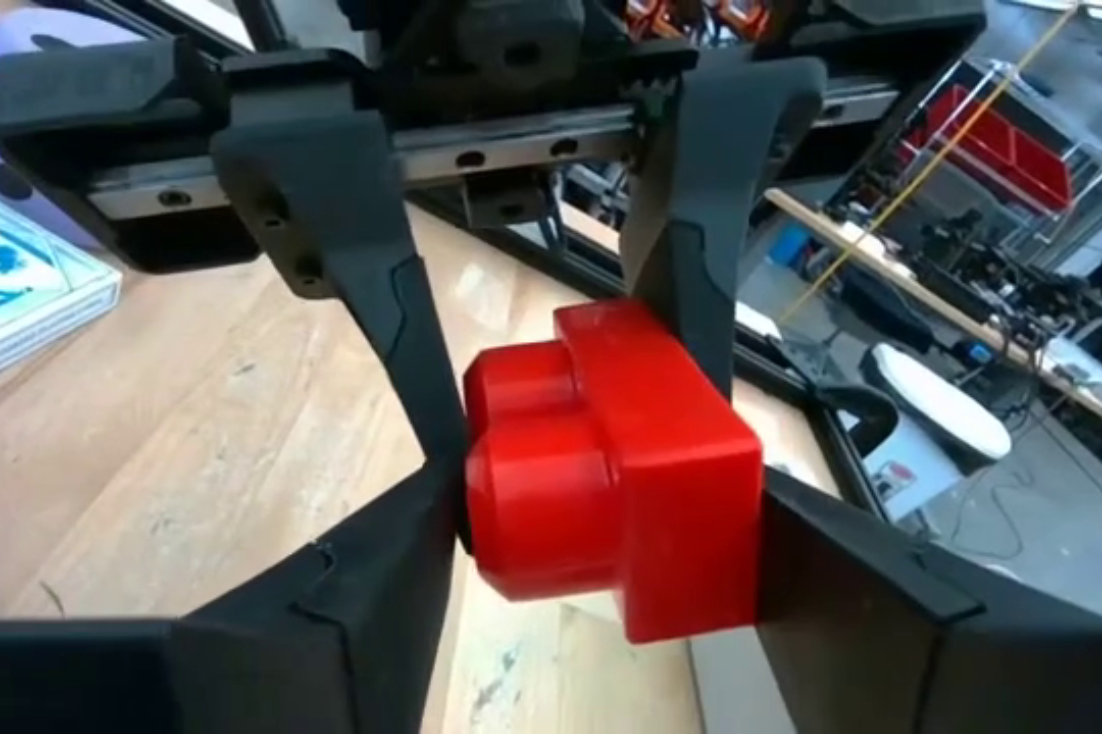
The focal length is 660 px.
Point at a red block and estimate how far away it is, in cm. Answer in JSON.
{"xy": [613, 465], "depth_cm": 8.9}
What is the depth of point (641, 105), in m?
0.138
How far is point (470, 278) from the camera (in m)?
0.481
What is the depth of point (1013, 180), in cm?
345.0
